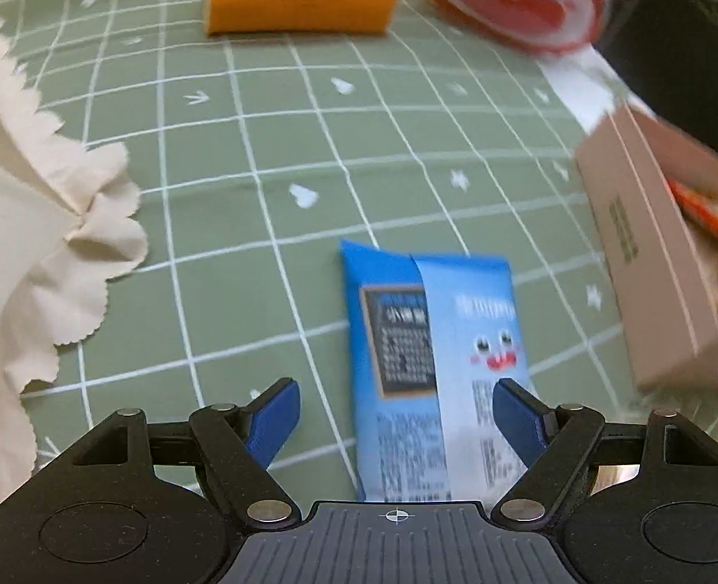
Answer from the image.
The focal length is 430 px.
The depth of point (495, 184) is 26.8 centimeters.
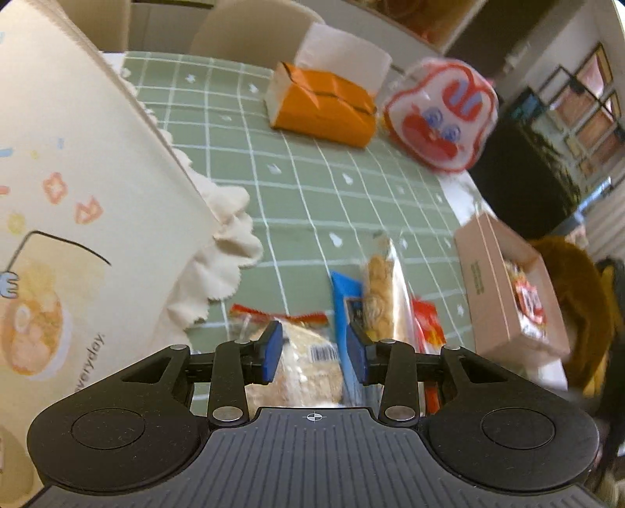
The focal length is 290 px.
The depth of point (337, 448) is 5.0 centimeters.
